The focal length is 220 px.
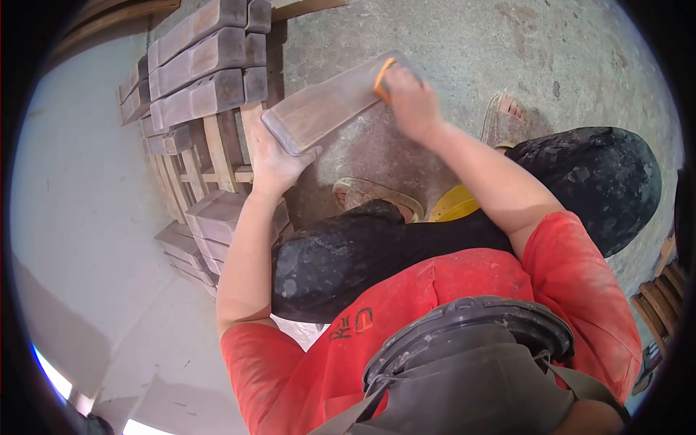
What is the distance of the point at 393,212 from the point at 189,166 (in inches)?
28.05

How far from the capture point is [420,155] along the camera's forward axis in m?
0.526

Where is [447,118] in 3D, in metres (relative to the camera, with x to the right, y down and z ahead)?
(0.217, -0.231, 0.444)

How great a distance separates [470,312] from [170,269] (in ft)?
4.274

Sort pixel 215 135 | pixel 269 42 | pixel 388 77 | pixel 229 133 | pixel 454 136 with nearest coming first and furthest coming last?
pixel 454 136 < pixel 388 77 < pixel 269 42 < pixel 215 135 < pixel 229 133

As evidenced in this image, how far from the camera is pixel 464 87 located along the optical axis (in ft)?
1.289

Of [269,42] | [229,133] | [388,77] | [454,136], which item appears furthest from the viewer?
[229,133]

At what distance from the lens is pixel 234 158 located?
0.685m

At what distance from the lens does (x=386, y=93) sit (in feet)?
1.050

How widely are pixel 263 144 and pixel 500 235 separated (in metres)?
0.383

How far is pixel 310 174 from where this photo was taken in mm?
641

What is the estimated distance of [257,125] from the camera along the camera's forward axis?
0.898ft

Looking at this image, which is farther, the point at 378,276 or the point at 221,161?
the point at 221,161

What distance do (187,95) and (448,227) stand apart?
593mm

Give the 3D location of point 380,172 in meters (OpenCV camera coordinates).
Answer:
(0.073, -0.123, 0.575)

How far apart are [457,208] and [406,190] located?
6.04 inches

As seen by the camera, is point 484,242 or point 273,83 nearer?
point 484,242

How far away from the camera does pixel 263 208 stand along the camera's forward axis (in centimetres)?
28.3

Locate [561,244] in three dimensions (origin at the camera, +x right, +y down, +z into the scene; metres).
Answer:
(0.197, 0.024, 0.139)

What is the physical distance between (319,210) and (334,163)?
6.62 inches

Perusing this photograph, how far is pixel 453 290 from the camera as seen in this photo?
184mm

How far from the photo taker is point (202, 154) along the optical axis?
2.425 ft
